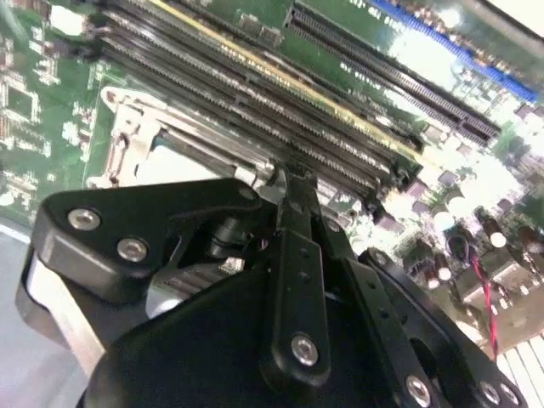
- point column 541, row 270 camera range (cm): 14.9
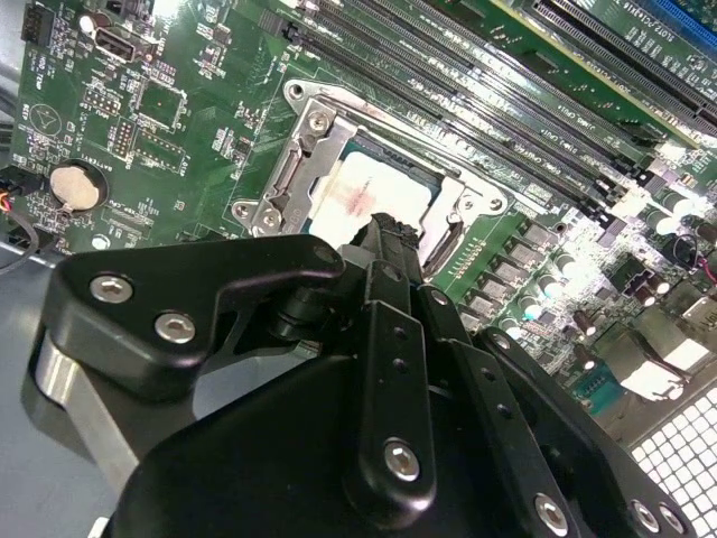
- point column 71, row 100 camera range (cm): 17.3
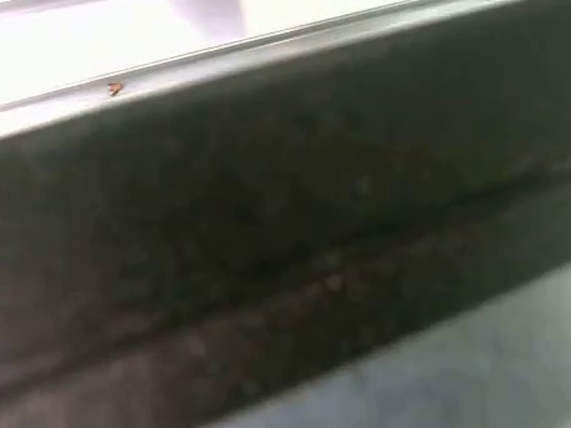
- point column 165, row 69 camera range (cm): 20.1
